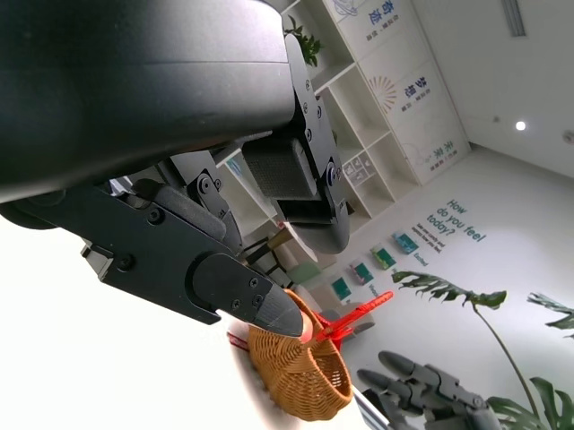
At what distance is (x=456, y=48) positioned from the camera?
329.6 centimetres

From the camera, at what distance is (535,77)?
271.5 centimetres

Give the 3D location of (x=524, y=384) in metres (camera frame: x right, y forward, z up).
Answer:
(1.175, 1.778, -0.860)

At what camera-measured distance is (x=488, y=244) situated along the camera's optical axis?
307.8 centimetres

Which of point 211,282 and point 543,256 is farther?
point 543,256

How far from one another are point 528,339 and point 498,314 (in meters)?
0.260

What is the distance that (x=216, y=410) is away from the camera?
0.368 meters

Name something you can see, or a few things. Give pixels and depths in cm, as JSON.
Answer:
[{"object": "basket", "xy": [296, 372], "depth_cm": 43.9}]

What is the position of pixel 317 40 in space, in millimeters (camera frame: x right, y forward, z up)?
(269, 3642, 1799)

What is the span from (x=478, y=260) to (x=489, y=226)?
0.393 metres

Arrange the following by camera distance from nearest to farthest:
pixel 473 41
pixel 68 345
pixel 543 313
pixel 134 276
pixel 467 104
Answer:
pixel 134 276, pixel 68 345, pixel 543 313, pixel 473 41, pixel 467 104

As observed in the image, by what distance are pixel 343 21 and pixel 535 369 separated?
324.9cm

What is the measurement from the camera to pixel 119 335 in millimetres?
321

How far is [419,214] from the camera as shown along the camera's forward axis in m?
3.849

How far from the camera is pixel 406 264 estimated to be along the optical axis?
11.338 feet

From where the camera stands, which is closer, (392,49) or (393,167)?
(392,49)

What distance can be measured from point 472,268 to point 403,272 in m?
1.147

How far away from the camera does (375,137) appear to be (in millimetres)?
4039
